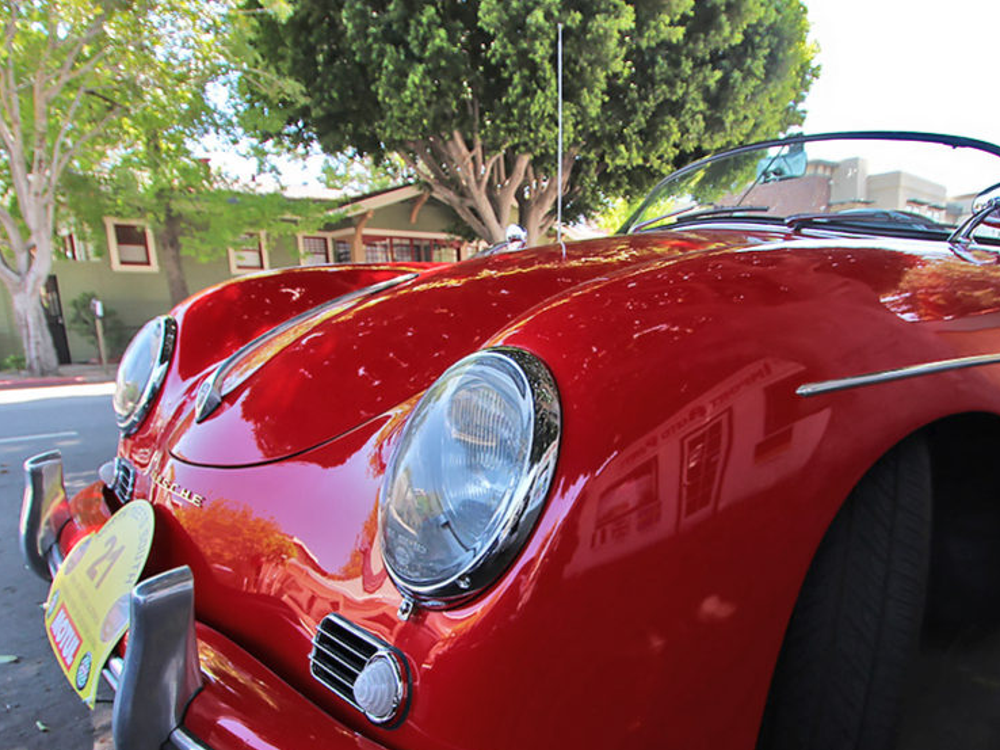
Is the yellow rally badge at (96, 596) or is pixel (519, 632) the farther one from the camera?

yellow rally badge at (96, 596)

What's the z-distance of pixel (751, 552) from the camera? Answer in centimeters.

117.9

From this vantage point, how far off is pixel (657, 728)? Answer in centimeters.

117.1

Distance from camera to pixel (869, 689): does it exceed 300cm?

nope

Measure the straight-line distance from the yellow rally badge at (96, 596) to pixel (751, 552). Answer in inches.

40.3

